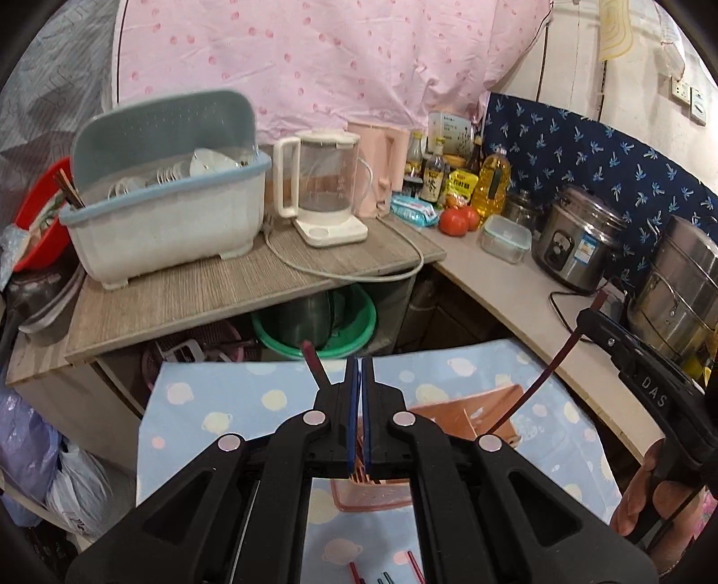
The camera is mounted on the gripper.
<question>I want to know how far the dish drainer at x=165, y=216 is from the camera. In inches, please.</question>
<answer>The depth is 13.4 inches.</answer>
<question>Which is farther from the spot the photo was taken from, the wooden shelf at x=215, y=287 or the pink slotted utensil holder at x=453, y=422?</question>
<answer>The wooden shelf, by depth.</answer>
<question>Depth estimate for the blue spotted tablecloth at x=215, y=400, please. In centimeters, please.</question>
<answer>Estimated at 32.3 centimeters.</answer>
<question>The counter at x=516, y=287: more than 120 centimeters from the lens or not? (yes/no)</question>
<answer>No.</answer>
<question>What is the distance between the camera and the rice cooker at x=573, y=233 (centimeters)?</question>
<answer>I'd estimate 54.9 centimeters.</answer>
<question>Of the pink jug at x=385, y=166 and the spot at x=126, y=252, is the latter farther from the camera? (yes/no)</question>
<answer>No.</answer>
